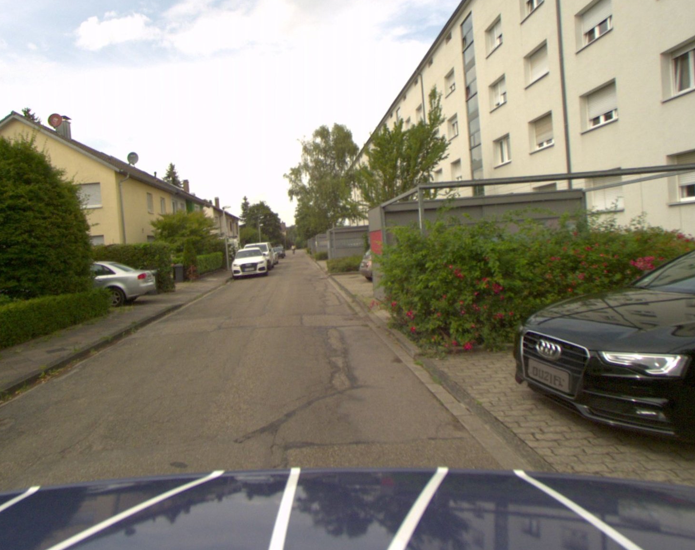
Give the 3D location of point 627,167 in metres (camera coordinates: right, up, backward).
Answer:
(8.36, 3.30, -14.25)

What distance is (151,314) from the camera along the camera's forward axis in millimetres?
11224

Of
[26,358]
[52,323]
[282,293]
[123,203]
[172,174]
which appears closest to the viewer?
[26,358]

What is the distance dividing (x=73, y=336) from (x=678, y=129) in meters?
15.7

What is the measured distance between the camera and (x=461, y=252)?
20.0 feet

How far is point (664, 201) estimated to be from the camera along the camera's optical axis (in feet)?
42.9

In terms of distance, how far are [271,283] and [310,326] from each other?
33.9ft

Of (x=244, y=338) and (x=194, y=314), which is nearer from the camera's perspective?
(x=244, y=338)

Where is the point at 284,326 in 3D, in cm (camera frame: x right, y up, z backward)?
(-137, -105, -892)

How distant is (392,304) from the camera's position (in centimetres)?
694

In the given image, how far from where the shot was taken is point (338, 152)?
4905 cm

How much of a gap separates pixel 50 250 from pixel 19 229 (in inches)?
31.6

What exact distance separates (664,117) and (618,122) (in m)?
2.19

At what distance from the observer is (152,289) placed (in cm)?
1294

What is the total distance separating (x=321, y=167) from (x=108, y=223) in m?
33.8

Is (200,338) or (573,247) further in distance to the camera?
(200,338)

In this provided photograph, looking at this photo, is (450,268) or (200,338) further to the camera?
(200,338)

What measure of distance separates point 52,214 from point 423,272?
7627 millimetres

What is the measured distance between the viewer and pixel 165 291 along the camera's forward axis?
16058mm

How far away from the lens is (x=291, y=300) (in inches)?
496

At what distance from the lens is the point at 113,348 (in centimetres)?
786

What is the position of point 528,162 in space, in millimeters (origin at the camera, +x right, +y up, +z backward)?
(7607, 4891, -19666)

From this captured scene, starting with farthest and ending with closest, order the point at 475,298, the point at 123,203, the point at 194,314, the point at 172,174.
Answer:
the point at 172,174
the point at 123,203
the point at 194,314
the point at 475,298
